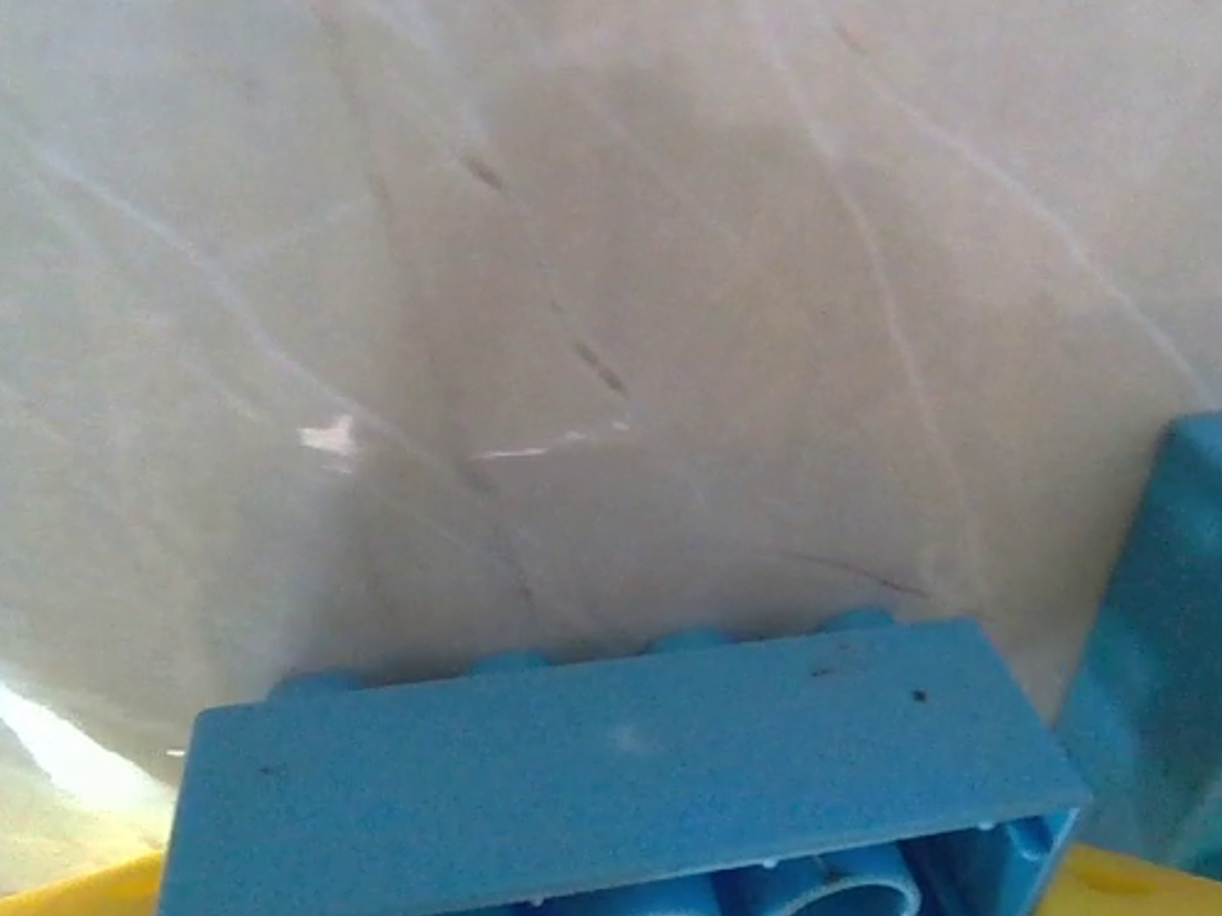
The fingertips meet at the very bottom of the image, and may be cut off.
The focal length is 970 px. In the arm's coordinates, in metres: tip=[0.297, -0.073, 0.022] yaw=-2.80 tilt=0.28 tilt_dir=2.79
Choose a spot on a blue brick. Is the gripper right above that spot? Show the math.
Blue brick: pixel (618, 873)
Where the gripper would land: (623, 883)
Error right in the picture ≈ -0.004 m
Error up in the picture ≈ 0.030 m
Picture right, in the arm's axes = (cos(yaw), sin(yaw)) = (cos(-2.80), sin(-2.80)) = (-0.942, -0.335)
Picture up, in the arm's axes = (-sin(yaw), cos(yaw)) = (0.335, -0.942)
Move = error right × picture right + error up × picture up = -0.004 × (-0.942, -0.335) + 0.030 × (0.335, -0.942) = (0.014, -0.027) m
New position = tip + move = (0.297, -0.073) + (0.014, -0.027) = (0.311, -0.100) m
Length of the move = √(0.014² + (-0.027)²) = 0.030 m
Lined up (within 0.02 m)? 0.030 ≥ 0.02, so no
